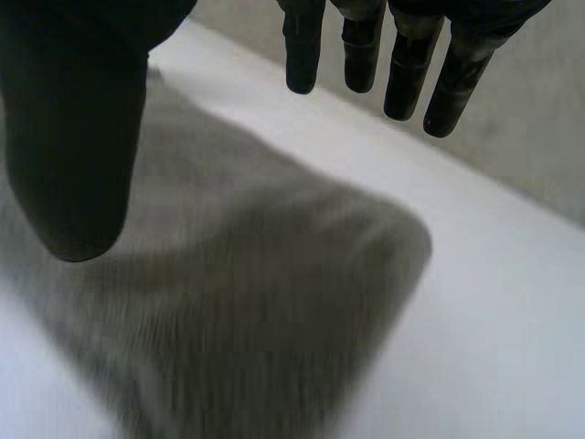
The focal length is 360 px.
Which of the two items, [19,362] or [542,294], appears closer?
[19,362]

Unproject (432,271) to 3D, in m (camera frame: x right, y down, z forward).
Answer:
(0.170, 0.065, 0.424)

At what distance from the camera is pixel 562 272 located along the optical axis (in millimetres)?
465

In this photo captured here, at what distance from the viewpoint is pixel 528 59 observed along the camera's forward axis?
0.543 meters

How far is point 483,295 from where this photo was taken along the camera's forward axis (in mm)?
410

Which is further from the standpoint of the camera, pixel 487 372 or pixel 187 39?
pixel 187 39

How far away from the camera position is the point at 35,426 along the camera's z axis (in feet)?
0.785

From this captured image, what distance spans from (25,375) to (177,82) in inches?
19.13

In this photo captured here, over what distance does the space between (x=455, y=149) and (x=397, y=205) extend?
224 mm

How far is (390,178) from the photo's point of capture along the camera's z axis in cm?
53.9

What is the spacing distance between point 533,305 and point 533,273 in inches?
2.31

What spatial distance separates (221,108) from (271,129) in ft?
0.294

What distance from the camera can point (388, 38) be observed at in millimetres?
647

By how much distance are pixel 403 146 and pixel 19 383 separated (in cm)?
58.6

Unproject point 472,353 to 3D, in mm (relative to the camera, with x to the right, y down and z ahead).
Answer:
(185, 139, 362)

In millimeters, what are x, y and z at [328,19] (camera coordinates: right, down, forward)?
(76, -383, 696)

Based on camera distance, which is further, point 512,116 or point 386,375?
point 512,116

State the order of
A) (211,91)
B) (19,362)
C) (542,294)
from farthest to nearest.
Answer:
(211,91) → (542,294) → (19,362)

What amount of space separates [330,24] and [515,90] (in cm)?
35.4

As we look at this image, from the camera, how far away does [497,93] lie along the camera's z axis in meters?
0.576

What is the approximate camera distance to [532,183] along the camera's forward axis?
0.582m

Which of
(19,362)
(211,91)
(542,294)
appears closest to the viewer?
(19,362)

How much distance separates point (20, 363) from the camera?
26.2 cm
